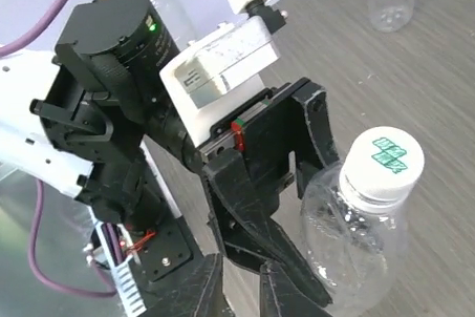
With a dark bar growing down from the image's top, would the bottle located at column 353, row 225 stay uncovered longer than the white cap located at column 382, row 170?
yes
Would the NumPy slice img[:, :img.shape[1] // 2] include the white cap located at column 382, row 170?
no
